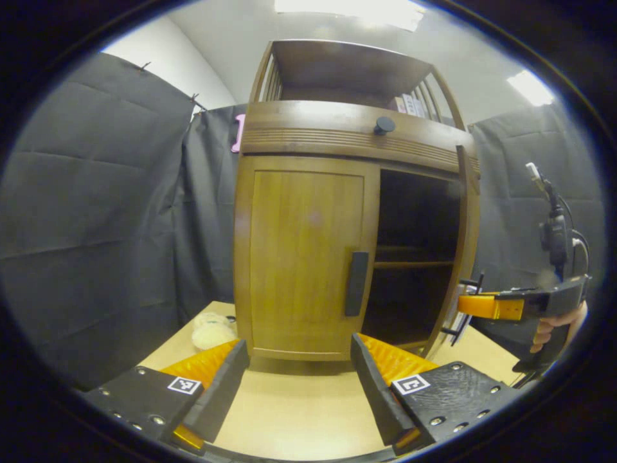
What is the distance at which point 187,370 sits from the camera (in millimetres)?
72

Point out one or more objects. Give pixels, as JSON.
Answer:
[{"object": "pale wooden tabletop", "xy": [294, 411]}]

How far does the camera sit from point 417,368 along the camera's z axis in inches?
3.01

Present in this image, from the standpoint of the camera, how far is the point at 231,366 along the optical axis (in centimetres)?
9.5

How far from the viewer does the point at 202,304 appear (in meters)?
0.900

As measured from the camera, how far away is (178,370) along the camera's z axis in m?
0.070
